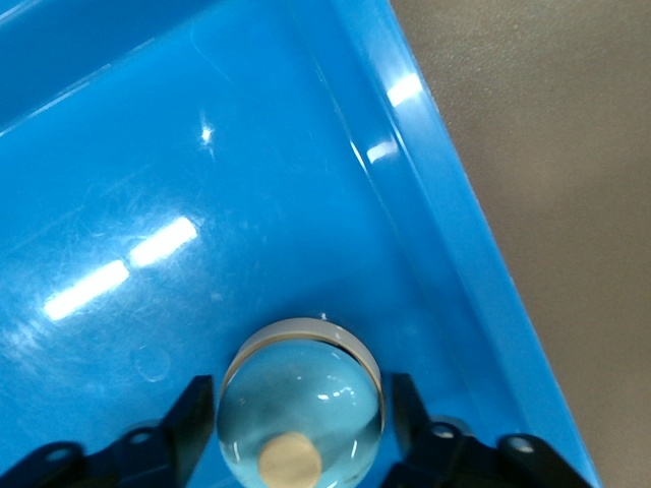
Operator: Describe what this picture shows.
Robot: A shiny light-blue dome with a beige knob and rim, which looks like a call bell, sits in a blue tray between two black gripper fingers.
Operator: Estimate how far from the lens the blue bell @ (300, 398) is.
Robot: approx. 12.3 cm
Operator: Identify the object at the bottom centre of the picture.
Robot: It is a glossy light-blue dome with a round beige knob and a beige rim, likely a call bell.
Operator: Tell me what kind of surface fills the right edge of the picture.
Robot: It is a plain brownish-grey surface.
